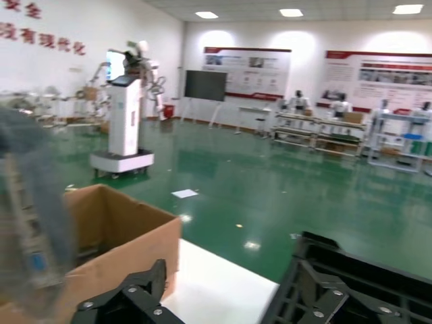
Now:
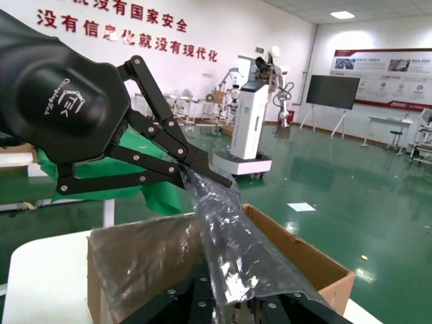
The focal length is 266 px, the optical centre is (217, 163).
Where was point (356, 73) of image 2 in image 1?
[224, 68]
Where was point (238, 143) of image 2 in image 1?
[116, 140]
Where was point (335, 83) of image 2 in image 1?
[207, 77]
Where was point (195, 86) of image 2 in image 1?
[61, 82]
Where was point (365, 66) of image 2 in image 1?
[230, 62]
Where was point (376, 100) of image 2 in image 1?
[243, 93]
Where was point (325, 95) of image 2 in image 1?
[199, 89]
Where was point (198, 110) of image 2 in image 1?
[69, 109]
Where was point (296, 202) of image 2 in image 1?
[180, 190]
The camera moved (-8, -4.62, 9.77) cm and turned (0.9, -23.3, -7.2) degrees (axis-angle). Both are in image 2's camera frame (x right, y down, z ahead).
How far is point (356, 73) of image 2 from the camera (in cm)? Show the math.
In image 1: (224, 68)
Lens distortion: small
Without the rotation = (224, 68) rotated by (-0.9, 23.3, 7.2) degrees = (353, 72)
Parallax in x = 353 - 356 = -3 px, too small to triangulate
Depth by eye ≈ 659.6 cm
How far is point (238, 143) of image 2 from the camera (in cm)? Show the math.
In image 1: (116, 140)
Lens distortion: small
Without the rotation = (116, 140) rotated by (-0.9, 23.3, 7.2) degrees = (232, 140)
Parallax in x = 232 - 238 = -6 px, too small to triangulate
Depth by eye ≈ 329.9 cm
